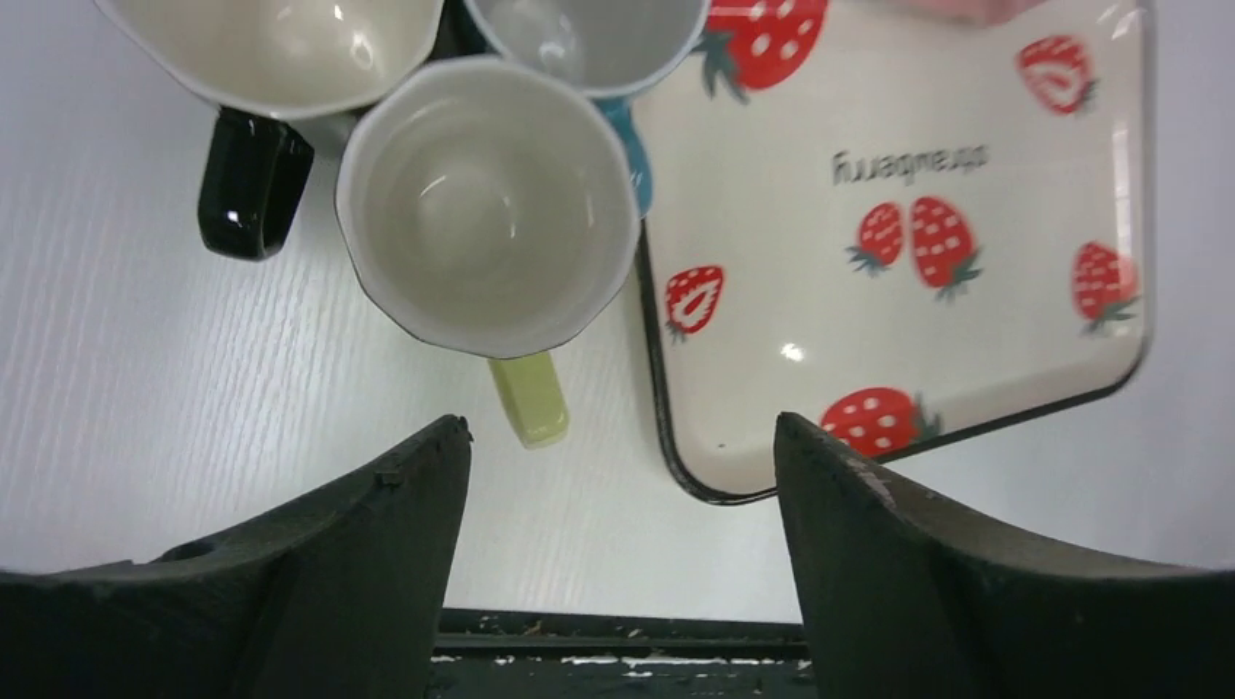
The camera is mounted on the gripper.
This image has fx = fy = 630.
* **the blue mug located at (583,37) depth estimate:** 28.0 cm.
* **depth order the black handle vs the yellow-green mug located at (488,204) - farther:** The yellow-green mug.
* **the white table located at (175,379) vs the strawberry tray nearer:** The white table.
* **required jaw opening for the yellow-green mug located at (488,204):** 8.0 cm.
